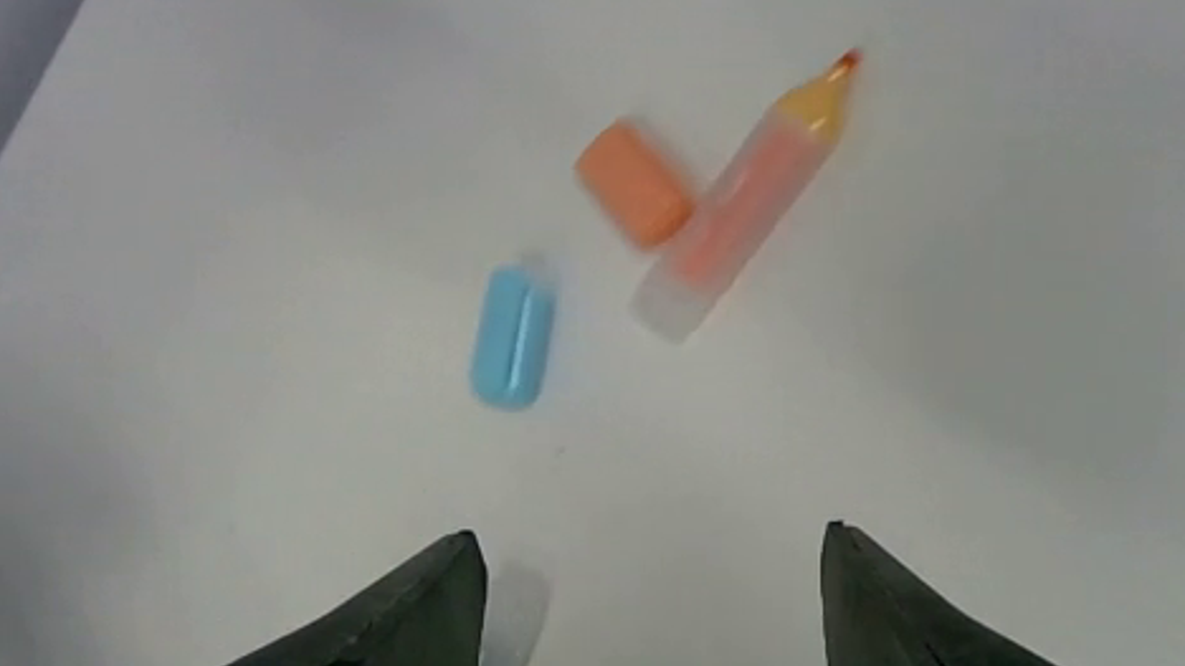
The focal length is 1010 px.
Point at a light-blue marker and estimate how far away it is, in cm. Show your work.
Location: (520, 300)
Edges: (480, 326), (547, 339)
Apparent span = √((547 − 480)² + (339 − 326)²) = 68 px
Physical span ≈ 2.3 cm
Distance from the camera = focal length × physical span / apparent span = 1010 × 2.3 / 68 = 34.2 cm
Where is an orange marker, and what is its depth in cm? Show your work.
Location: (773, 165)
Edges: (653, 328), (857, 53)
Apparent span = √((857 − 653)² + (328 − 53)²) = 342 px
Physical span ≈ 10.5 cm
Distance from the camera = focal length × physical span / apparent span = 1010 × 10.5 / 342 = 31.0 cm
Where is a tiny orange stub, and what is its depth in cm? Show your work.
Location: (621, 165)
Edges: (605, 211), (664, 159)
Apparent span = √((664 − 605)² + (211 − 159)²) = 79 px
Physical span ≈ 2.5 cm
Distance from the camera = focal length × physical span / apparent span = 1010 × 2.5 / 79 = 32.0 cm
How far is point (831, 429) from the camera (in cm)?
29.8
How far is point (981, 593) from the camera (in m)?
0.273
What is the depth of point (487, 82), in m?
0.370
